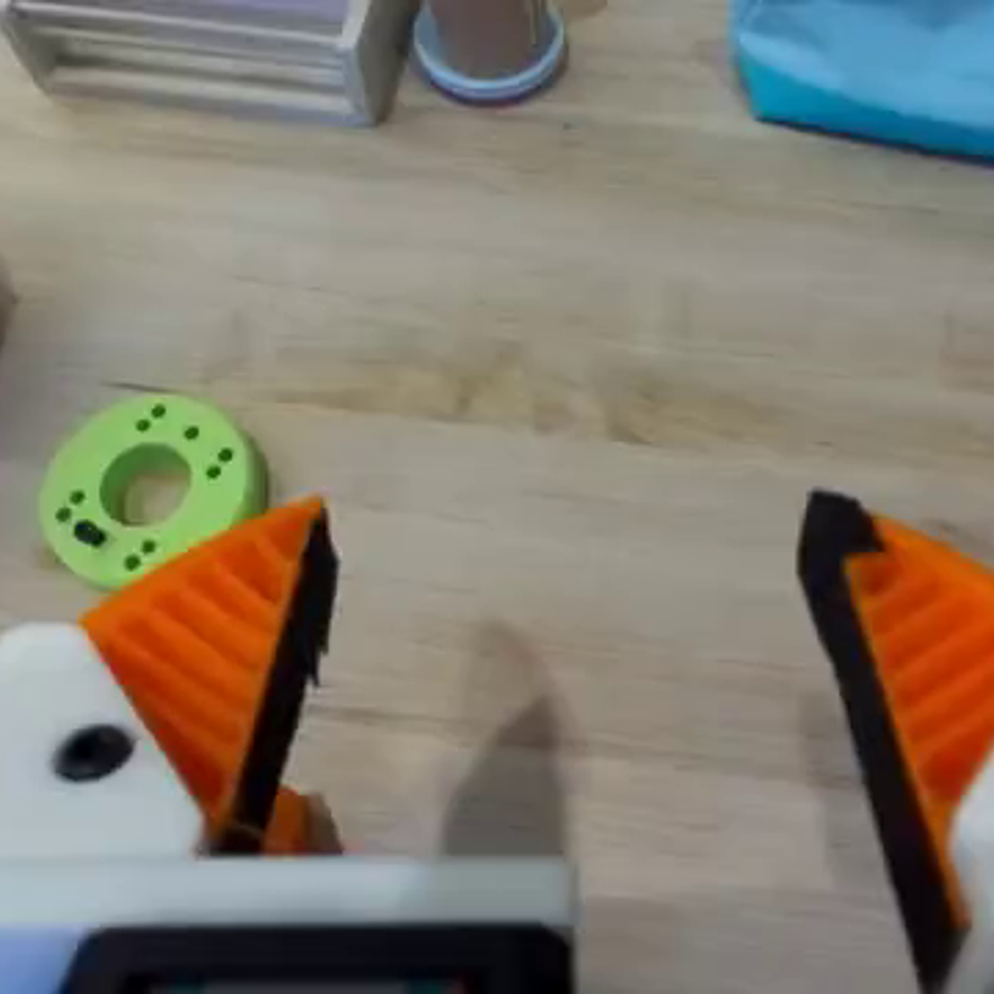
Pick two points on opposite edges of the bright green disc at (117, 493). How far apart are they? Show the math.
Actual size ≈ 9.0 cm
Endpoints: (41, 534), (241, 428)
Apparent size = sqrt((241 - 41)^2 + (534 - 428)^2) = 226 px
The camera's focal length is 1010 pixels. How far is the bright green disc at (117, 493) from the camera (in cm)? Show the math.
Depth = focal length * actual size / apparent size = 1010 * 9.0 / 226 = 40.2 cm
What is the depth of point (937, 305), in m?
0.475
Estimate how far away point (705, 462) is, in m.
0.443
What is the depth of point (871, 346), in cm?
46.6
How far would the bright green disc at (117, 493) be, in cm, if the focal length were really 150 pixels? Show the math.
Depth = focal length * actual size / apparent size = 150 * 9.0 / 226 = 6.0 cm
